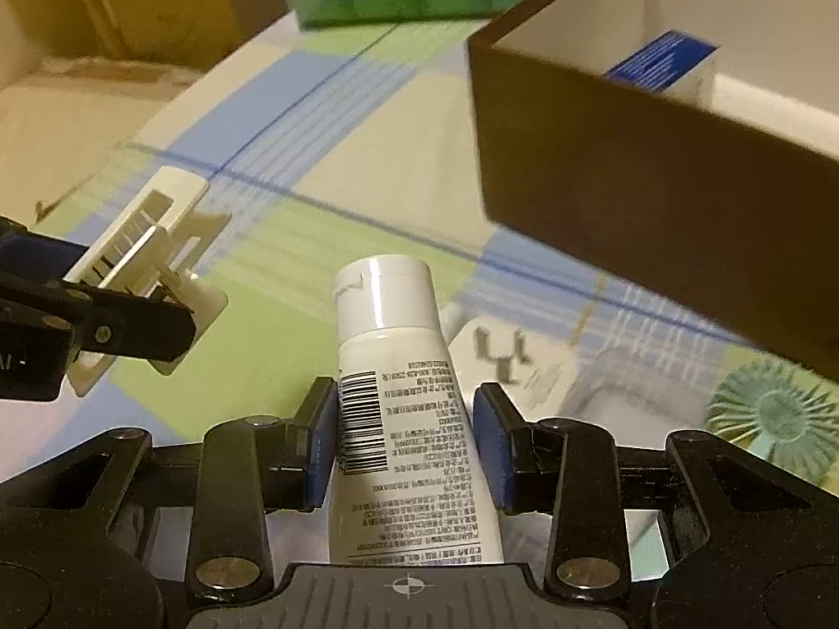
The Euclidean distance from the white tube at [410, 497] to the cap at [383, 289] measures 49 mm.
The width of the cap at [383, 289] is 24 mm.
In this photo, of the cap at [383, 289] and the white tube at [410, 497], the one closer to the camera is the white tube.
